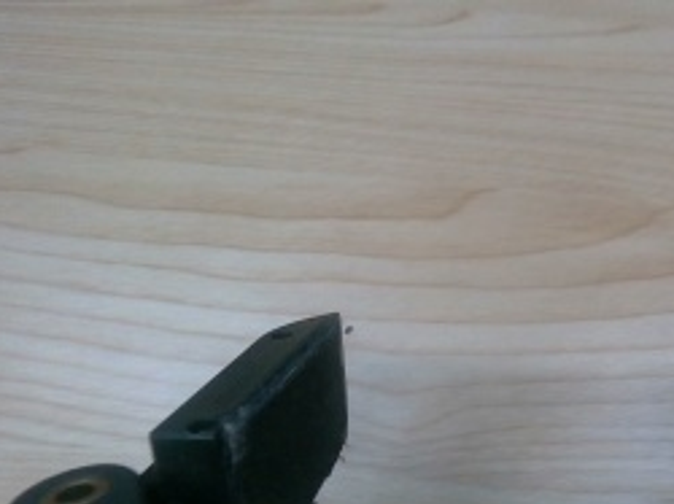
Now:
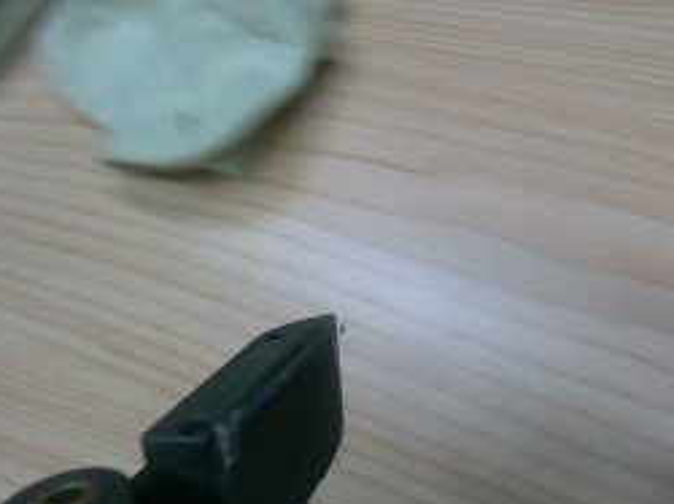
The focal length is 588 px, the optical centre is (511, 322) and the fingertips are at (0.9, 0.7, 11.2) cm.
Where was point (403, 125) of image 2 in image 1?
out of view
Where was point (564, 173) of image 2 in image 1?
[147, 140]
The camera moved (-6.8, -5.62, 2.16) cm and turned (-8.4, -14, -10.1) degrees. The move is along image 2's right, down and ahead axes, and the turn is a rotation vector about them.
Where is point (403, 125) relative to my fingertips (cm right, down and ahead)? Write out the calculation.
Same point in image 1: out of view, so can't triangulate
Depth by eye ≈ 17.4 cm
Right of the camera = (x - centre x) × depth / focal length = (403 - 511) × 17.4 / 588 = -3.2 cm
Down from the camera = (y - centre y) × depth / focal length = (125 - 322) × 17.4 / 588 = -5.8 cm
From the fingertips = (right, down, depth) - fingertips = (-3.2, -5.8, 17.4) - (0.9, 0.7, 11.2) = (-4.1, -6.5, 6.2) cm
Is that point where the fingertips would close? no
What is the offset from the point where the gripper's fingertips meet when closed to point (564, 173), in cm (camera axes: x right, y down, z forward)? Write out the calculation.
Same point in image 1: (147, 140)
Lens distortion: small
With the camera's turn undone = (147, 140) rotated by (8.4, 14, 10.1) degrees = (348, 18)
Disparity in x = 348 - 564 = -216 px
Pixels from centre = 348 - 511 = -163 px
Depth = (focal length × move right - pixels from centre × move ahead) / disparity = (588 × (-6.8) - (-163) × 2.16) / (-216) = (-3998.4 - (-352.08)) / (-216) = -3646.32 / (-216) = 16.9 cm
Right of the camera = (x - centre x) × depth / focal length = (564 - 511) × 16.9 / 588 = 1.5 cm
Down from the camera = (y - centre y) × depth / focal length = (173 - 322) × 16.9 / 588 = -4.3 cm
From the fingertips = (right, down, depth) - fingertips = (1.5, -4.3, 16.9) - (0.9, 0.7, 11.2) = (0.6, -5.0, 5.7) cm
Is that point where the fingertips would close? no
